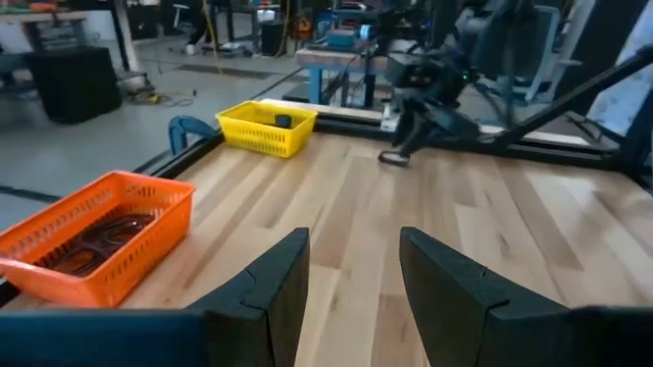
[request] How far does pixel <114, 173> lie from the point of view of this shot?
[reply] 0.375m
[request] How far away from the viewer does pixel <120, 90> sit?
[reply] 3.602m
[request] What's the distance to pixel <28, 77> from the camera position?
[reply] 3.378m
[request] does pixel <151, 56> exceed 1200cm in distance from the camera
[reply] nope
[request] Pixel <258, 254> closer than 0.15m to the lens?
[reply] nope
